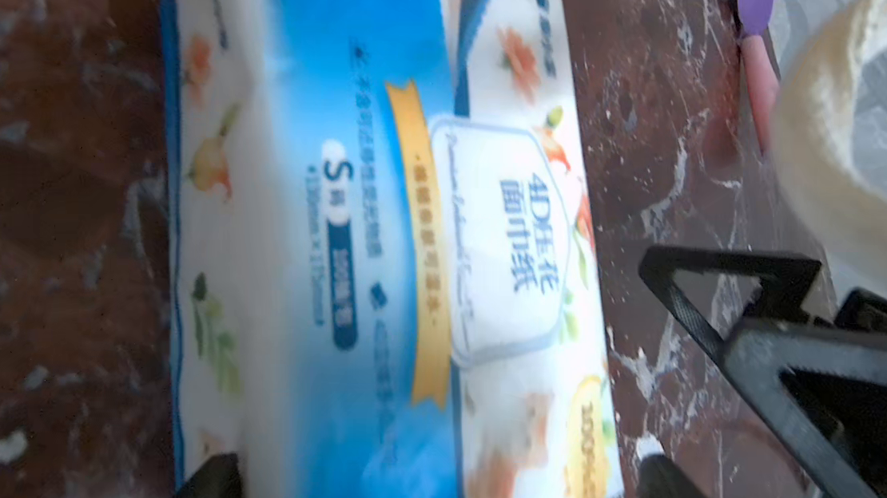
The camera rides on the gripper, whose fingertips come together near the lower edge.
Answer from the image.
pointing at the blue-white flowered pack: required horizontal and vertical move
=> 9 millimeters to the left and 22 millimeters up, roughly.
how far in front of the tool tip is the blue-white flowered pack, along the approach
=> 6 millimeters ahead.
